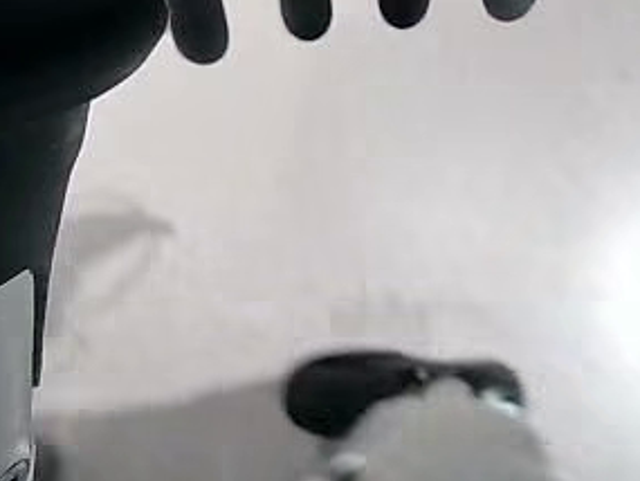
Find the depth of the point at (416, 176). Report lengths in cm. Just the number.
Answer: 63.0
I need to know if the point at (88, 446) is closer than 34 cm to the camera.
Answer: No.
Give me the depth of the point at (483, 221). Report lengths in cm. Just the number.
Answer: 61.7
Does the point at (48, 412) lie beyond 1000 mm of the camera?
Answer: No.
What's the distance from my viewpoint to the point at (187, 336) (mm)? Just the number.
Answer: 667
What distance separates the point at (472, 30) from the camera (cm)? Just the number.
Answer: 62.3
